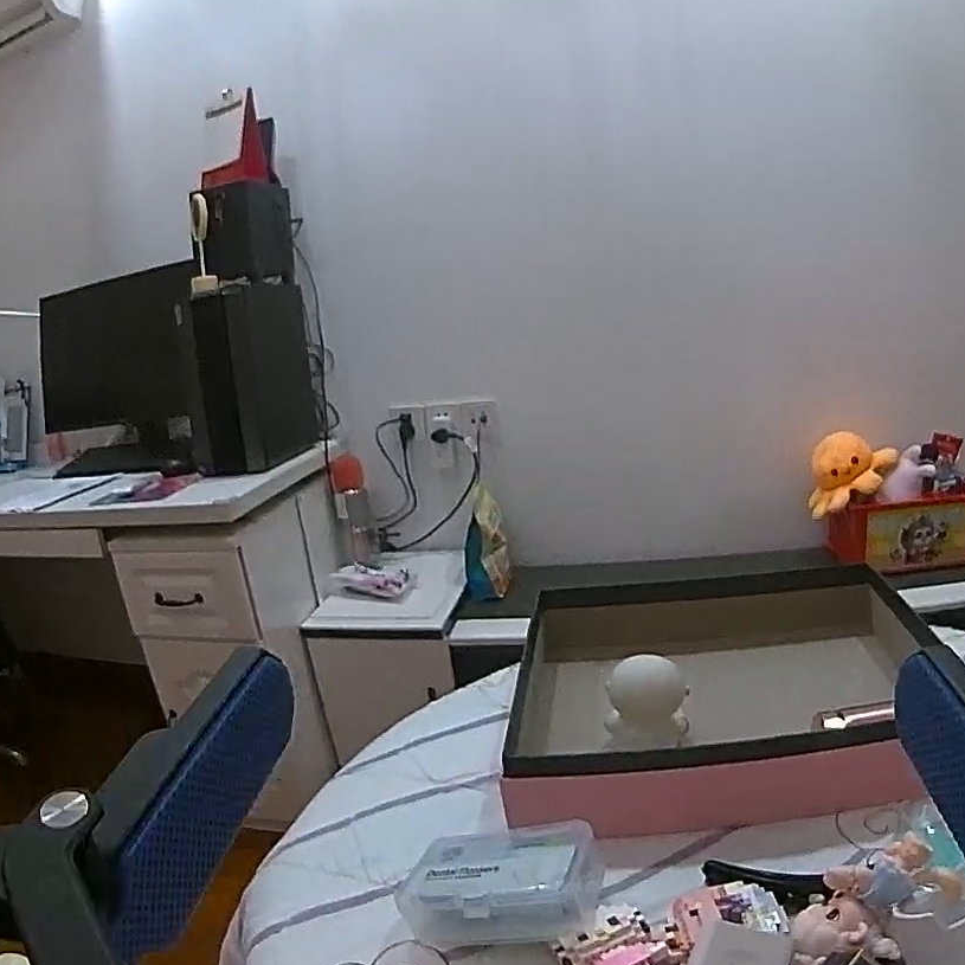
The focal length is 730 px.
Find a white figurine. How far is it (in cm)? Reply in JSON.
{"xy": [647, 700], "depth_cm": 40.9}
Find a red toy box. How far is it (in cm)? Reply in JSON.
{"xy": [913, 528], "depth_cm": 136.0}
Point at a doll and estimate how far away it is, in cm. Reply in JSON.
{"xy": [841, 930], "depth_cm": 23.8}
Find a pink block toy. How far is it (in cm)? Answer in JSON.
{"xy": [621, 960], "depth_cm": 24.9}
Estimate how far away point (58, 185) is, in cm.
155.4
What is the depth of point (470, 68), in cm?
145.7
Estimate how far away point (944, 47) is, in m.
1.386
